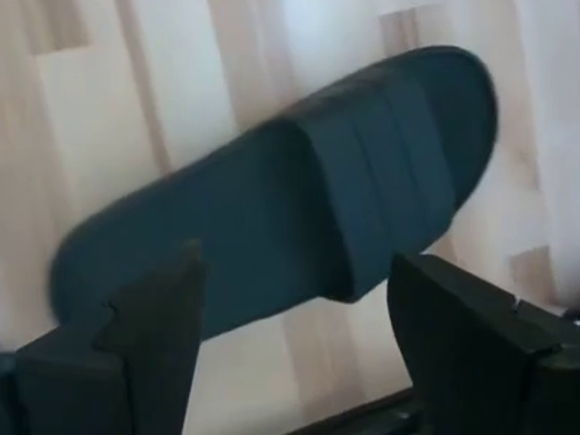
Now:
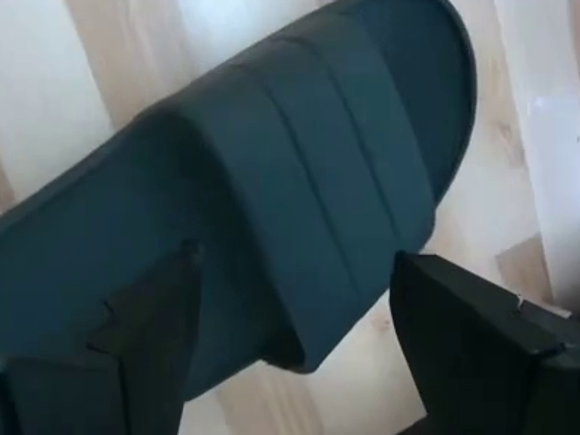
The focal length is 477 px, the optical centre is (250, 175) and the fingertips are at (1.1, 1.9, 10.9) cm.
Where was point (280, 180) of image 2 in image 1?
[350, 169]
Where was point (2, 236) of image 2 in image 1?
[158, 195]
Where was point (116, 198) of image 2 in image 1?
[236, 175]
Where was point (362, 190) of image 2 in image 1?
[402, 182]
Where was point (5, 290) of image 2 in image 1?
[160, 225]
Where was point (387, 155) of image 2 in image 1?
[422, 162]
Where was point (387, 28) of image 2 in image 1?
[432, 78]
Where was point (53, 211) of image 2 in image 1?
[196, 178]
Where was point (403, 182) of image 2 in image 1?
[433, 186]
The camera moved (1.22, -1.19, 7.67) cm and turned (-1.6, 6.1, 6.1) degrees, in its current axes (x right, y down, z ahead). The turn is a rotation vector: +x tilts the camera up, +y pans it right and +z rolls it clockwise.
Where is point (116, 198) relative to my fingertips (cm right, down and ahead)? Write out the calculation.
In image 1: (236, 175)
Lens distortion: small
Corrected for the turn = (236, 175) rotated by (1.6, -6.1, -6.1) degrees = (184, 166)
Disparity in x = 184 − 116 = 68 px
Pixels from centre = 184 − 250 = -66 px
Depth = (focal length × move right − pixels from centre × move ahead) / disparity = (477 × 1.22 − (-66) × 7.67) / 68 = (581.94 − (-506.22)) / 68 = 1088.16 / 68 = 16.0 cm
Right of the camera = (x − centre x) × depth / focal length = (116 − 250) × 16.0 / 477 = -4.5 cm
Down from the camera = (y − centre y) × depth / focal length = (198 − 175) × 16.0 / 477 = 0.8 cm
Offset = (right, down, depth) − fingertips = (-4.5, 0.8, 16.0) − (1.1, 1.9, 10.9) = (-5.6, -1.1, 5.1) cm
Between the fingers? no
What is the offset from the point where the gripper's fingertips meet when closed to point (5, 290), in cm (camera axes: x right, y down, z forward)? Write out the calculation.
In image 1: (160, 225)
Lens distortion: small
Corrected for the turn = (160, 225) rotated by (1.6, -6.1, -6.1) degrees = (112, 225)
Disparity in x = 112 − 5 = 107 px
Pixels from centre = 112 − 250 = -138 px
Depth = (focal length × move right − pixels from centre × move ahead) / disparity = (477 × 1.22 − (-138) × 7.67) / 107 = (581.94 − (-1058.46)) / 107 = 1640.4 / 107 = 15.3 cm
Right of the camera = (x − centre x) × depth / focal length = (5 − 250) × 15.3 / 477 = -7.9 cm
Down from the camera = (y − centre y) × depth / focal length = (290 − 175) × 15.3 / 477 = 3.7 cm
Offset = (right, down, depth) − fingertips = (-7.9, 3.7, 15.3) − (1.1, 1.9, 10.9) = (-9.0, 1.8, 4.4) cm
Between the fingers? no
